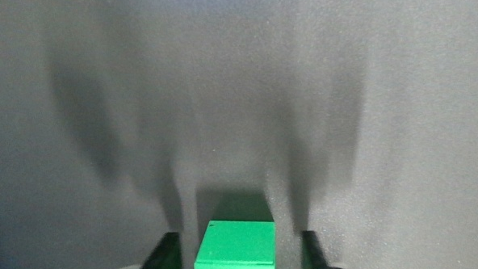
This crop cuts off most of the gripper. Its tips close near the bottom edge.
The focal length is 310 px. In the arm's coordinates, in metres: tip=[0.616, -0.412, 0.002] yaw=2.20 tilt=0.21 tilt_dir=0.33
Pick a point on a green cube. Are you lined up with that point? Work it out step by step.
Green cube: at (234, 266)
Where the gripper would land: (241, 259)
Offset right in the picture ~ 0.001 m
Offset up in the picture ~ 0.019 m (as if seen from straight overhead; perspective puts the point's pixel below the landing spot)
Picture right, in the arm's axes = (cos(yaw), sin(yaw)) = (cos(2.20), sin(2.20)) = (-0.589, 0.808)
Picture up, in the arm's axes = (-sin(yaw), cos(yaw)) = (-0.808, -0.589)
Move = offset right * picture right + offset up * picture up = 0.001 * (-0.589, 0.808) + 0.019 * (-0.808, -0.589) = (-0.016, -0.010) m
Target = tip + move = (0.616, -0.412) + (-0.016, -0.010) = (0.600, -0.422) m
Distance to move = sqrt((-0.016)**2 + (-0.010)**2) = 0.019 m
Lined up (within 0.02 m)? 0.019 < 0.02, so yes
